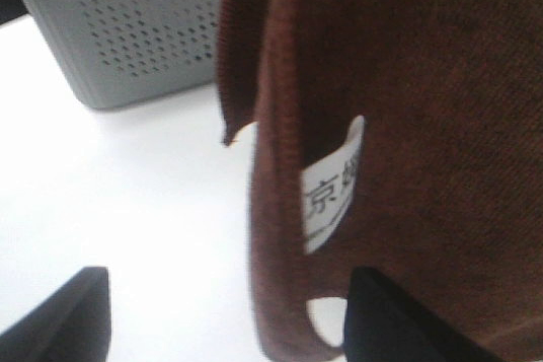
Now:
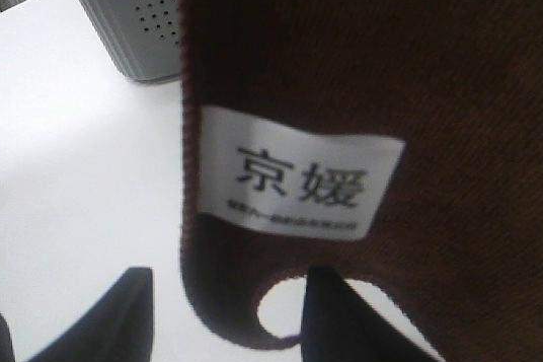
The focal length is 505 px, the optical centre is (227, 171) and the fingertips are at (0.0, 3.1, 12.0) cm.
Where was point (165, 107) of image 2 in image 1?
[124, 132]
